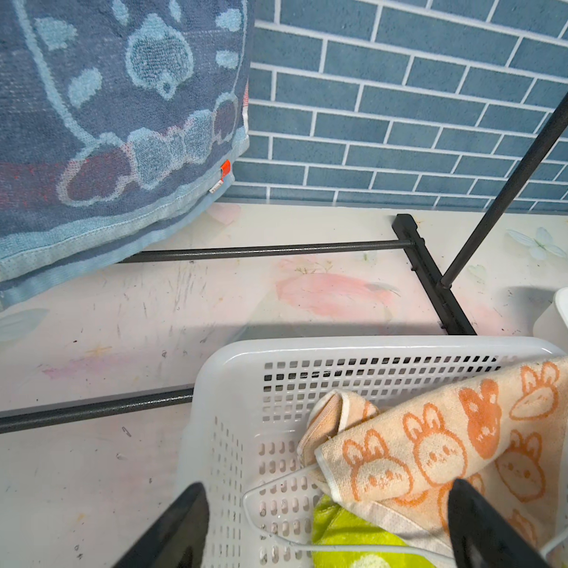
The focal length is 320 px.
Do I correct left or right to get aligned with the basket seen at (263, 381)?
From what I can see, left.

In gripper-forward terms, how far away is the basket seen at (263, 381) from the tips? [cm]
14.9 centimeters more.

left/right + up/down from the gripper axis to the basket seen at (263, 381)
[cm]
Move 5.4 centimeters left and 8.7 centimeters down.

